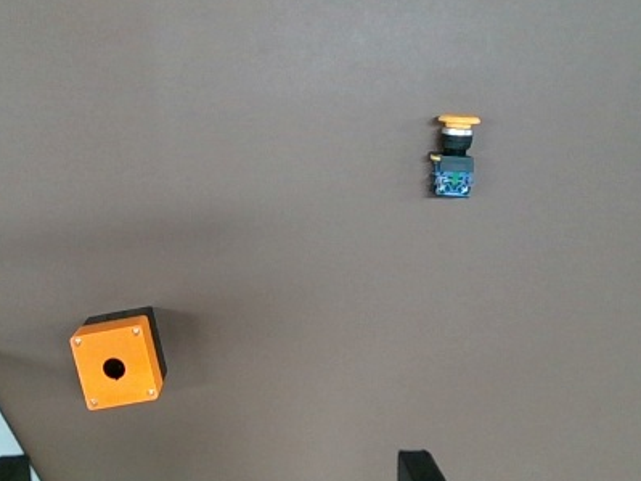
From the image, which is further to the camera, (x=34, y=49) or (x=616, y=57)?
(x=616, y=57)

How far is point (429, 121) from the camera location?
62.3 cm

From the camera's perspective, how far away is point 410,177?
63.3cm

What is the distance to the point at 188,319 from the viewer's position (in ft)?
2.107

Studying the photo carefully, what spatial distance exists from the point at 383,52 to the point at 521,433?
0.432 meters

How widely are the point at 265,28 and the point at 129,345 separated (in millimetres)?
330

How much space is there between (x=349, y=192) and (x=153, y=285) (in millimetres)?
222

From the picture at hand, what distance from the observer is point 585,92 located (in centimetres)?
63.0

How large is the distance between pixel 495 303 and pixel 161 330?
35.0 centimetres

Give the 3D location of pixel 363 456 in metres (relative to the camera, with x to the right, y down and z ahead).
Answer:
(0.046, 0.236, 0.691)

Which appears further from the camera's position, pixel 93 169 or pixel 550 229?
pixel 550 229

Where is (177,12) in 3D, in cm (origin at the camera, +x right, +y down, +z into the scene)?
(-13.7, -21.8, 58.0)

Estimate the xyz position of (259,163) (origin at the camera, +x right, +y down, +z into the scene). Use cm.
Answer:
(-6.2, -7.7, 61.6)

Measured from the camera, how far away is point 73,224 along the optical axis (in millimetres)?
612

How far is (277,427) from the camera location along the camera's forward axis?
0.675 metres

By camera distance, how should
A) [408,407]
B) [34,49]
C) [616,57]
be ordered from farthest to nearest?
[408,407] > [616,57] > [34,49]

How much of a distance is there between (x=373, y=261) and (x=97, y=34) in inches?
13.90

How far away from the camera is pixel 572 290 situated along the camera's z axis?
2.201ft

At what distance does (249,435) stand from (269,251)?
0.206m

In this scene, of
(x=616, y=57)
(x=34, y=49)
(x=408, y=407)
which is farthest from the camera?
(x=408, y=407)

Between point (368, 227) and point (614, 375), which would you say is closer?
point (368, 227)

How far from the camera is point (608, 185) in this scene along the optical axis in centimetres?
65.1

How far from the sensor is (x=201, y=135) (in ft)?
1.987
